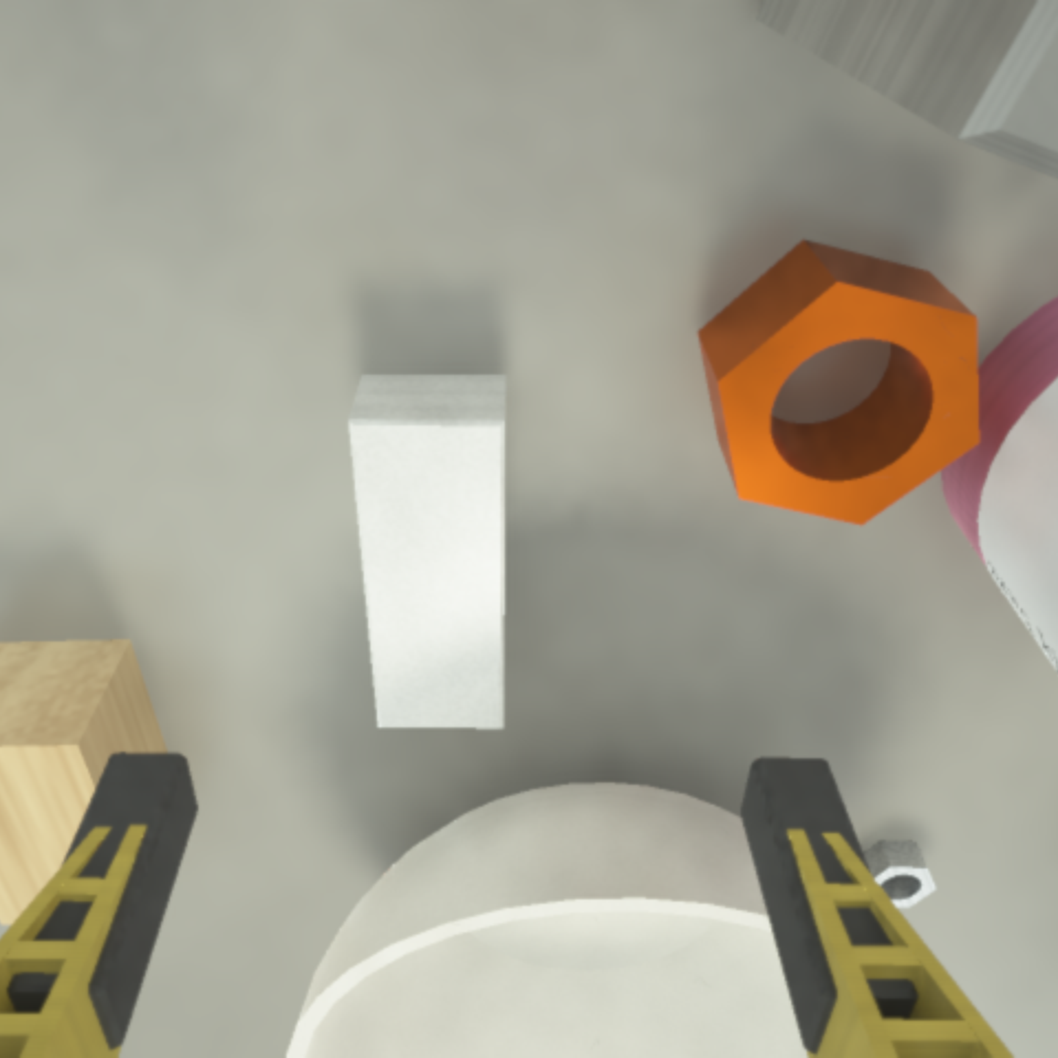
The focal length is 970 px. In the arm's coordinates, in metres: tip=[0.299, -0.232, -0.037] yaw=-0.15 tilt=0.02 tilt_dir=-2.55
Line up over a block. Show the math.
Block: at (433, 545)
Spot straight below the gripper: (479, 583)
Gap right in the image ~ -0.007 m
Gap up in the image ~ 0.006 m
Image right, in the arm's axes = (cos(yaw), sin(yaw)) = (cos(-0.15), sin(-0.15)) = (0.989, -0.149)
Image up, in the arm's axes = (-sin(yaw), cos(yaw)) = (0.149, 0.989)
Move = gap right * image right + gap up * image up = -0.007 * (0.989, -0.149) + 0.006 * (0.149, 0.989) = (-0.006, 0.007) m
Target = tip + move = (0.299, -0.232) + (-0.006, 0.007) = (0.293, -0.225) m
Distance to move = sqrt((-0.006)**2 + 0.007**2) = 0.009 m
Lined up to begin with (within 0.02 m)? 0.009 < 0.02, so yes
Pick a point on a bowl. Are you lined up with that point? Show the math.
Bowl: at (560, 959)
Spot straight below the gripper: (479, 583)
Gap right in the image ~ 0.019 m
Gap up in the image ~ -0.114 m
Image right, in the arm's axes = (cos(yaw), sin(yaw)) = (cos(-0.15), sin(-0.15)) = (0.989, -0.149)
Image up, in the arm's axes = (-sin(yaw), cos(yaw)) = (0.149, 0.989)
Move = gap right * image right + gap up * image up = 0.019 * (0.989, -0.149) + (-0.114) * (0.149, 0.989) = (0.002, -0.116) m
Target = tip + move = (0.299, -0.232) + (0.002, -0.116) = (0.301, -0.348) m
Distance to move = sqrt(0.002**2 + (-0.116)**2) = 0.116 m
Lined up (within 0.02 m)? 0.116 >= 0.02, so no
